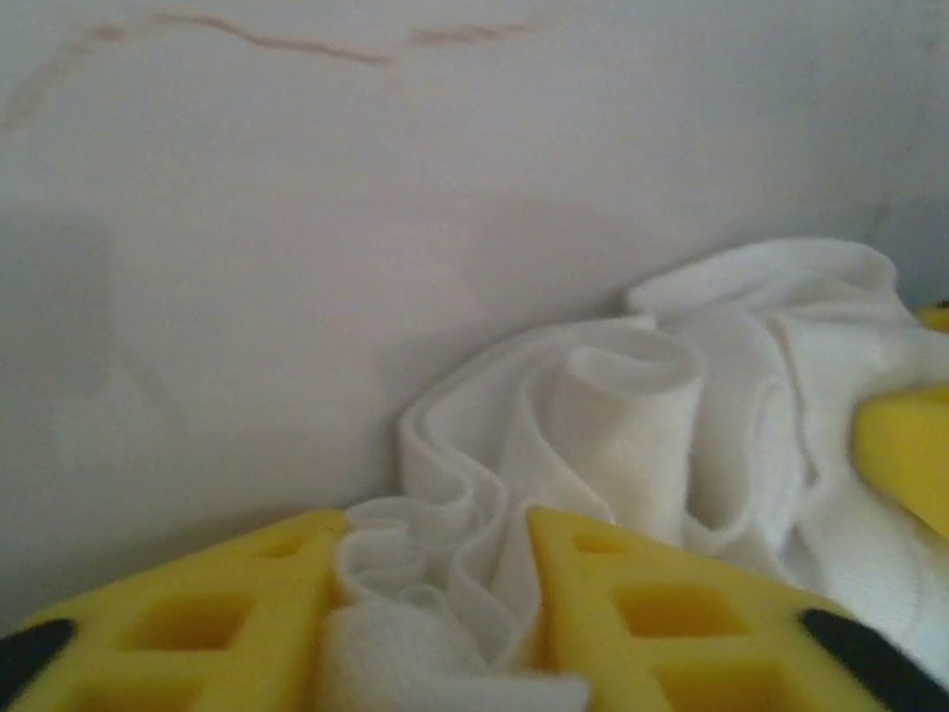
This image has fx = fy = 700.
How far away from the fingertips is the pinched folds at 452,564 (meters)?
0.010 m
